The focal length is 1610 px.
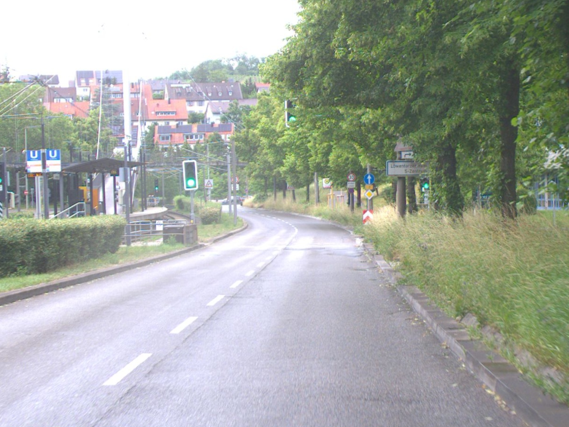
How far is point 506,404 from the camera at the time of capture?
42.5 feet

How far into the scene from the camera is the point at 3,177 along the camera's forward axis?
203 ft

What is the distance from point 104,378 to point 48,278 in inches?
708

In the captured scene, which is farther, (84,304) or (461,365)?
(84,304)

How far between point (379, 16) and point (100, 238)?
2168 centimetres

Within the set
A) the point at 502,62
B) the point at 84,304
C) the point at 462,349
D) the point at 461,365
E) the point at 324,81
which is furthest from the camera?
the point at 324,81

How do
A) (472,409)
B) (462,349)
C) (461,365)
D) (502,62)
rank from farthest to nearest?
1. (502,62)
2. (462,349)
3. (461,365)
4. (472,409)

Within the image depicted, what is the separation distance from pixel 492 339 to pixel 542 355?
2.68 meters

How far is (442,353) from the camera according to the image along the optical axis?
18.1 metres

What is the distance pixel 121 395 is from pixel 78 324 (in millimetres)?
8551

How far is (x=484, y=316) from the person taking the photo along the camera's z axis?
1830 centimetres

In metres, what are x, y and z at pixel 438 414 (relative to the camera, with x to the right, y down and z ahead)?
(1.20, 1.56, 12.54)

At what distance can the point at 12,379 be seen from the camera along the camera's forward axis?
15005 millimetres

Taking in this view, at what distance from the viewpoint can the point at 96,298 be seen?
94.1 ft

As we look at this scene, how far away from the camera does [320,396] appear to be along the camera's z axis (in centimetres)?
1372

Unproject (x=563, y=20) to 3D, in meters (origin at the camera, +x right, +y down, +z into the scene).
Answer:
(2.94, -2.03, 17.06)

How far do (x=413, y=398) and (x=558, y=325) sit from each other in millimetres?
1356

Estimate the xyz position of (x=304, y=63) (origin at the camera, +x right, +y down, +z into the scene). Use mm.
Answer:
(462, -3431, 37165)

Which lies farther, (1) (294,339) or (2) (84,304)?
(2) (84,304)

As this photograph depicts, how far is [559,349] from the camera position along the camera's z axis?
522 inches

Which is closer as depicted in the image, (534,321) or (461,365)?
(534,321)

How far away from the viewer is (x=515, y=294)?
16.9 meters

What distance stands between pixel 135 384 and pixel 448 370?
3237 millimetres
